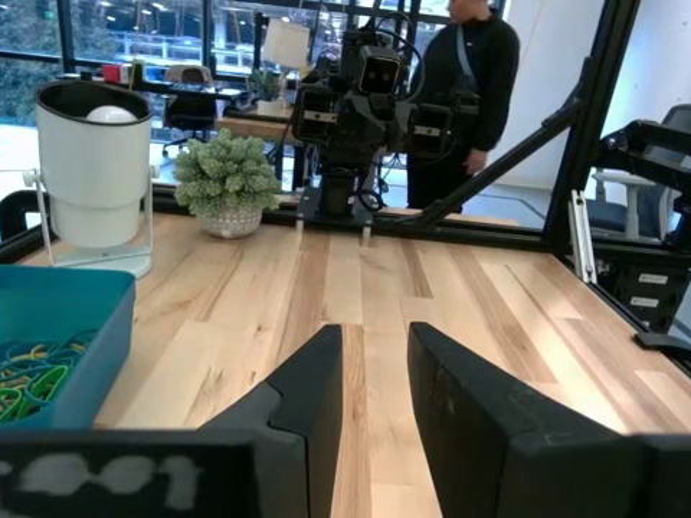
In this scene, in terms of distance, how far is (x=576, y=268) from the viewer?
697 mm

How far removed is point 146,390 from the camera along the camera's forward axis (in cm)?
35.2

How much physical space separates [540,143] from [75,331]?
2.186 feet

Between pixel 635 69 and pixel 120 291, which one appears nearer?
pixel 120 291

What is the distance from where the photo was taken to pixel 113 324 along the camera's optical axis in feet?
1.071

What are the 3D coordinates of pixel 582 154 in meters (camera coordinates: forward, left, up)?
(0.721, -0.364, 0.160)

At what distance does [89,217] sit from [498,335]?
1.461 feet

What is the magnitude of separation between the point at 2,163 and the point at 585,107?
4.219 m

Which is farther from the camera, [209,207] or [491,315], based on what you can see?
[209,207]

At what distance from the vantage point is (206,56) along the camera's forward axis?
3.651 meters

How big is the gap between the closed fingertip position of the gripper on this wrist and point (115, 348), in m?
0.302

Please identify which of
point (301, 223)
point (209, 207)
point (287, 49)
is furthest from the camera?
point (287, 49)

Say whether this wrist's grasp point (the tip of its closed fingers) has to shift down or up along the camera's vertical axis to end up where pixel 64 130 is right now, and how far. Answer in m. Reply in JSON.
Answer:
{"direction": "up", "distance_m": 0.138}

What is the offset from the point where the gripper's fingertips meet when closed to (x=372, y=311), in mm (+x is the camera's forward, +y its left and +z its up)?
(404, -21, -38)

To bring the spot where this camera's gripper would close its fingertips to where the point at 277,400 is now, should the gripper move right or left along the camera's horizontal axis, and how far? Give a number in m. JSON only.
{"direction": "left", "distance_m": 0.018}

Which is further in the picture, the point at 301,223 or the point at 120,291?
the point at 301,223

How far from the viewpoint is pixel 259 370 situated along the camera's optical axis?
15.48 inches

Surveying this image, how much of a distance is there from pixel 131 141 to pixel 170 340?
19.6 centimetres

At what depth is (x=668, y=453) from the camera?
0.119ft

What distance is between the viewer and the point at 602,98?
693 millimetres

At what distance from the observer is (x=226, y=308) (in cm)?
48.5

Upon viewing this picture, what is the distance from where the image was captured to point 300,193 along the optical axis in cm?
88.9

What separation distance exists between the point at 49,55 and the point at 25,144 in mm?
773

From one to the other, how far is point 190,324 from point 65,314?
10.8cm

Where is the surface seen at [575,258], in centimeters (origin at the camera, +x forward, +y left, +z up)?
(70.8, -34.6, 0.1)

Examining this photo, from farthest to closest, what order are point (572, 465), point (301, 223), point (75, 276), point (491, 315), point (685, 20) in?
point (685, 20)
point (301, 223)
point (491, 315)
point (75, 276)
point (572, 465)

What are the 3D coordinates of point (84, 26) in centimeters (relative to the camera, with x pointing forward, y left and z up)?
(360.4, 205.3, 182.5)
